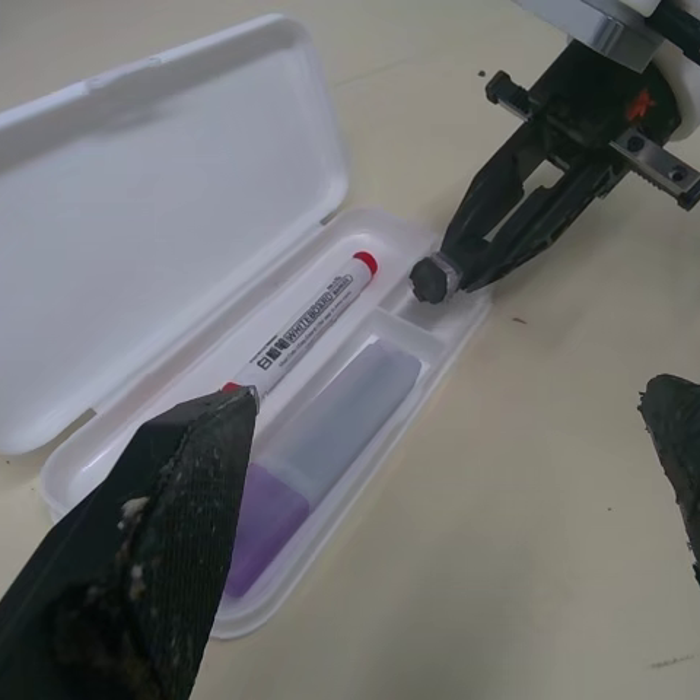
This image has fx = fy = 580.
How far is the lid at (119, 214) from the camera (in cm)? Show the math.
Physical span: about 9.4 cm
Edge pixels: (70, 86), (171, 347)
Span in the image = sqrt((171 - 70)^2 + (347 - 86)^2) = 280 px
Depth = focal length * physical span / span in the image = 580 * 9.4 / 280 = 19.5 cm
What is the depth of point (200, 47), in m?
0.211
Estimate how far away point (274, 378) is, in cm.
22.9
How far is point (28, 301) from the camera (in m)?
0.181
